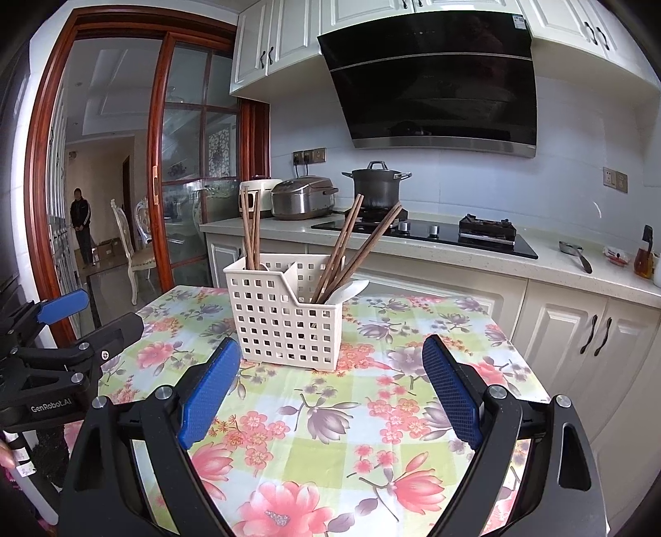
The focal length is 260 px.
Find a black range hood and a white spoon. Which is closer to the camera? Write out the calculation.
Black range hood: pixel (439, 79), depth ≈ 74.4 cm
White spoon: pixel (350, 289), depth ≈ 29.8 cm
Comparison: 29.8 < 74.4
Closer: white spoon
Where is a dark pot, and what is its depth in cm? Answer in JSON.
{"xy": [379, 185], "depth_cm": 94.1}
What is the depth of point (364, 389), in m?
0.31
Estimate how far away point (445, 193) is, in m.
1.11
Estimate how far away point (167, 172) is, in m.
1.19
